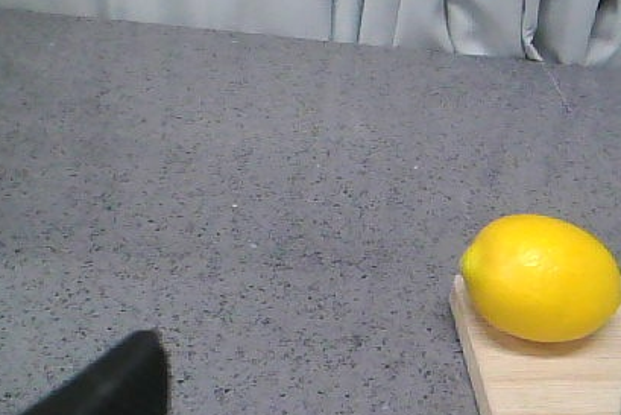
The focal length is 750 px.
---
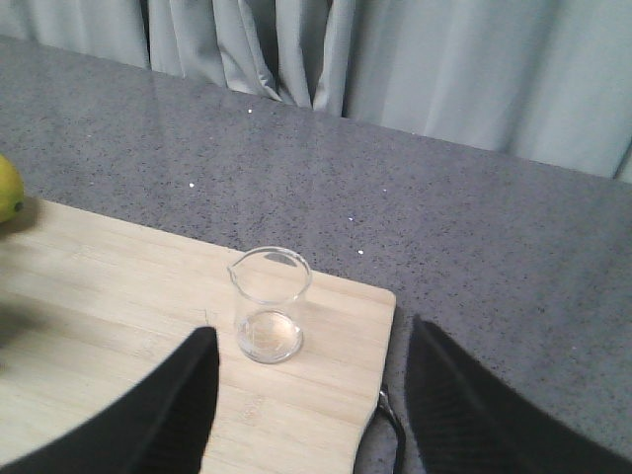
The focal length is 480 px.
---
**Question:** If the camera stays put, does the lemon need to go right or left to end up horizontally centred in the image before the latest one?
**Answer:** left

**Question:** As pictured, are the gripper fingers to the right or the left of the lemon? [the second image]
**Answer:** right

